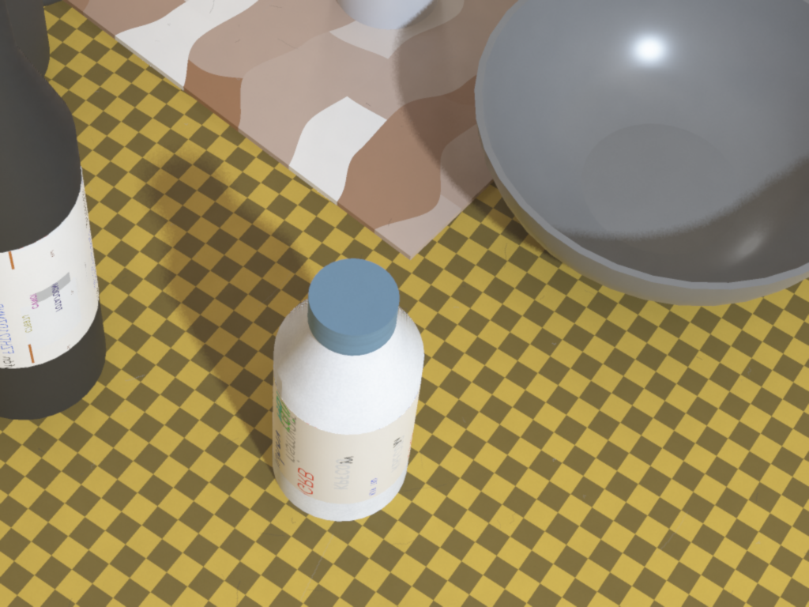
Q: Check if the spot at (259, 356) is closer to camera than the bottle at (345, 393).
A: nope
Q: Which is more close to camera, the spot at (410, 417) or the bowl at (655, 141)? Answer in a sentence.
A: Between the spot at (410, 417) and the bowl at (655, 141), the one closer to the camera is the spot at (410, 417).
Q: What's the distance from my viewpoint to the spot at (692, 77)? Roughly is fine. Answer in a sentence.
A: Judging by eye, the spot at (692, 77) is 77 centimeters from the camera.
